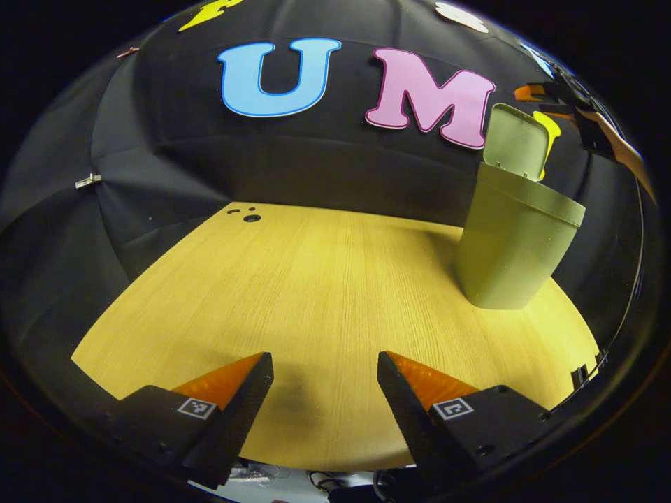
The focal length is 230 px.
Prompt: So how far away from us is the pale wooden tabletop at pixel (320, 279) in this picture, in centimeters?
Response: About 41.9 cm from the camera.

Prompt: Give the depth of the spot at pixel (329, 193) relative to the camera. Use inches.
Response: I'd say 25.7 in.

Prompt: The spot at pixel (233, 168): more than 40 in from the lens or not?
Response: no

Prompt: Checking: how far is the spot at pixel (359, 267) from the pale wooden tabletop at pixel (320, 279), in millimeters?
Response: About 95 mm.

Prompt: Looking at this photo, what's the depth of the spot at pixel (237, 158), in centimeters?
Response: Maybe 56.8 cm.

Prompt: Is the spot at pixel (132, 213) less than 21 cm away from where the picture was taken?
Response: no

